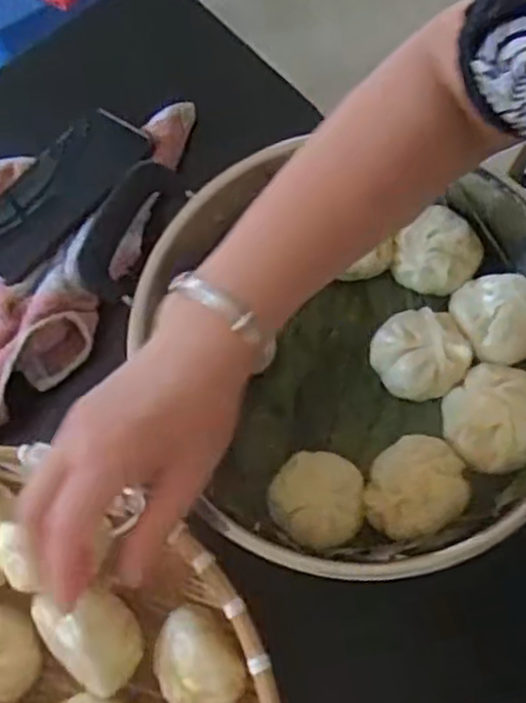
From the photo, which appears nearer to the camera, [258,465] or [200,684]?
[200,684]

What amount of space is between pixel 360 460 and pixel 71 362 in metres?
0.228

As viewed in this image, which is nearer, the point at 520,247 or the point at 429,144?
the point at 429,144

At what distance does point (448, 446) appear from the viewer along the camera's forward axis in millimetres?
510

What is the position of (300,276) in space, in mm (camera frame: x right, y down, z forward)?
(22, -41, 401)

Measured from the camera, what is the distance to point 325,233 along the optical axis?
1.318 feet

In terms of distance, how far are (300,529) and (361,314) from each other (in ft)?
0.569

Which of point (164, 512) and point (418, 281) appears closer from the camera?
point (164, 512)

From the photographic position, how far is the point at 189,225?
1.706ft

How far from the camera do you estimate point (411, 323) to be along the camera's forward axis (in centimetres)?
52.9

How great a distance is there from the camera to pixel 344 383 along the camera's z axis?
1.833 ft

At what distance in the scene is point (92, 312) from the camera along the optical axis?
22.76 inches

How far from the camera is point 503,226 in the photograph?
1.806 ft

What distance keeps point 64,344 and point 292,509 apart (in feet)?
0.722

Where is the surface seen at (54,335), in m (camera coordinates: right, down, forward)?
(-0.154, -0.013, 0.577)

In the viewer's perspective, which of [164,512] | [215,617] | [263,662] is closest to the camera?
[164,512]

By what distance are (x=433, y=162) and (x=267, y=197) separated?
92mm

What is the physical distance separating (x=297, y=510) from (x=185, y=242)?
0.647ft

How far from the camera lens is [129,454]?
1.176 ft

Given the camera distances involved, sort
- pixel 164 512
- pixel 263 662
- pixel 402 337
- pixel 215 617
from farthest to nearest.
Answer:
pixel 402 337, pixel 215 617, pixel 263 662, pixel 164 512

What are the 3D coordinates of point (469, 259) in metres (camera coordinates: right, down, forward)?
(0.156, -0.070, 0.547)

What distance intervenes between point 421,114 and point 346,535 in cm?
27.3

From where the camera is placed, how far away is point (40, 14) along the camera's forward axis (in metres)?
1.157
